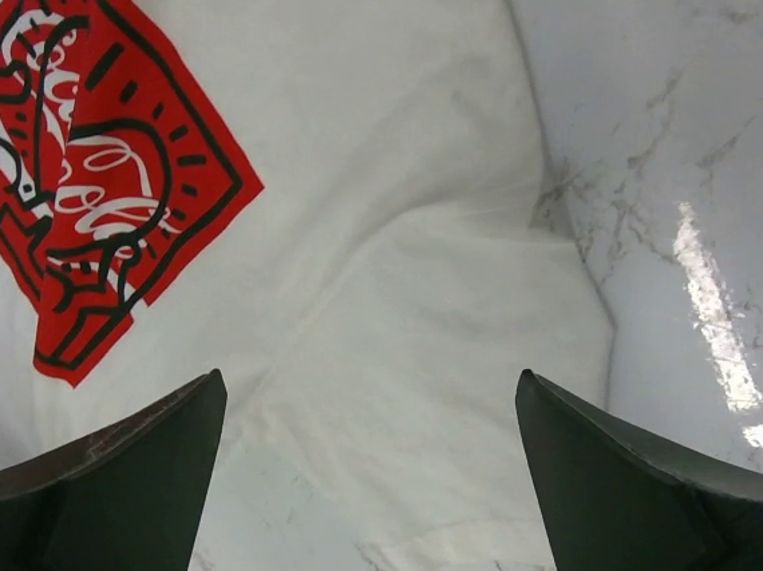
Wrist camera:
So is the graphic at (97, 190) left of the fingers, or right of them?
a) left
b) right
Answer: a
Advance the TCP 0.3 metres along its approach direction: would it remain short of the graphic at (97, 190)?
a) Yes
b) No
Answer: b
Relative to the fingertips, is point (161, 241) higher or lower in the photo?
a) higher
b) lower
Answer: a
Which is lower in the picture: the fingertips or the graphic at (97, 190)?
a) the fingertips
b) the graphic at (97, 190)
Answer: a
